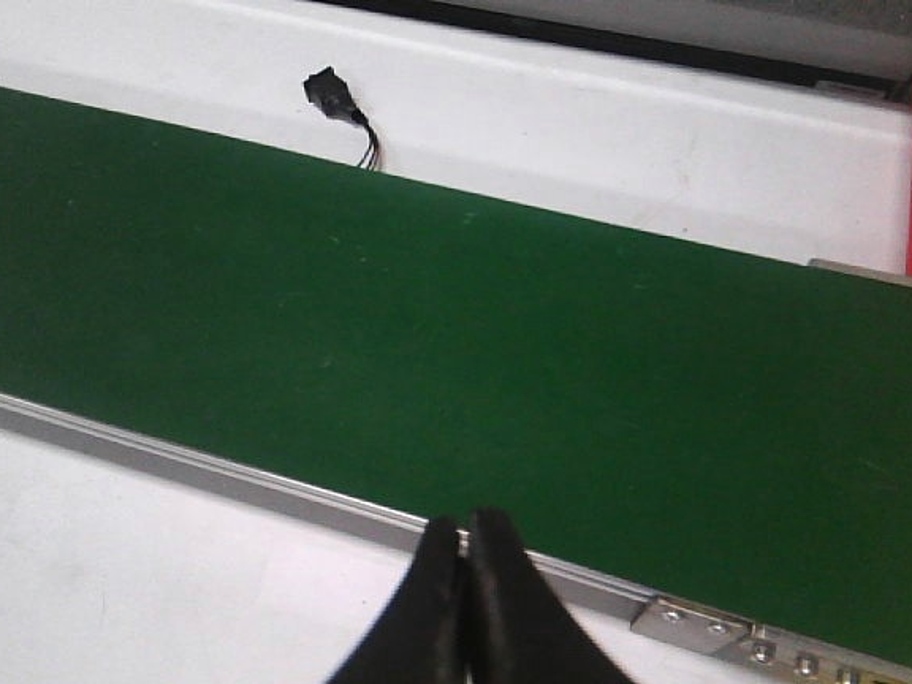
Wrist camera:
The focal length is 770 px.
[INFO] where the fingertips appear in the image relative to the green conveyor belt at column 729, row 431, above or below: below
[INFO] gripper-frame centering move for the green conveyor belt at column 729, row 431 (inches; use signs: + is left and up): (-3.8, -2.1)
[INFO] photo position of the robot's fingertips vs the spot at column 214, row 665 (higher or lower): higher
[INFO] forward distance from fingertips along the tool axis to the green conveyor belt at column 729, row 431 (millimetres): 160
